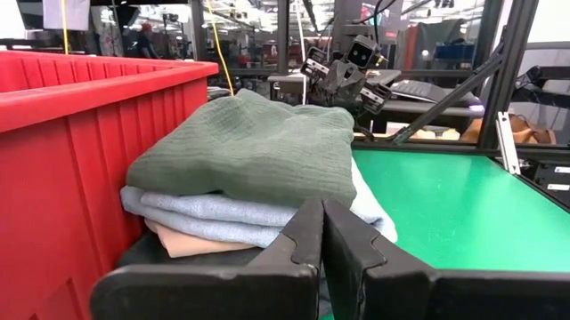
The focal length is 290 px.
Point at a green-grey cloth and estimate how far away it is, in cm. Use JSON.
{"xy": [258, 149], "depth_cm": 24.2}
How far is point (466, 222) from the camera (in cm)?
42.8
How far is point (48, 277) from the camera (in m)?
0.198
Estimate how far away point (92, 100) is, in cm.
20.6
